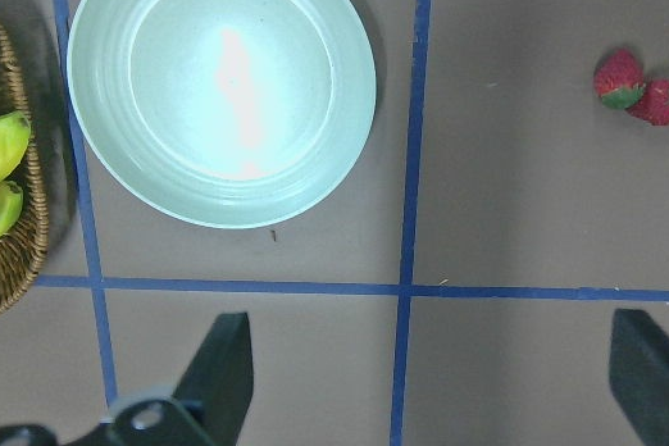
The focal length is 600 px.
Assuming grippers parked at each side edge of the image and the closer one picks things up, will the right gripper pick up the strawberry at (617,80)? -> Yes.
With the strawberry at (617,80) in the right hand and the plate at (221,60) in the left, each pinched across its width, which hand has the larger gap between its fingers, right arm or left arm? -> Left arm.
Is it a mistake to try to cover the strawberry at (617,80) with a cloth cut exactly to the outline of the plate at (221,60)? -> No.
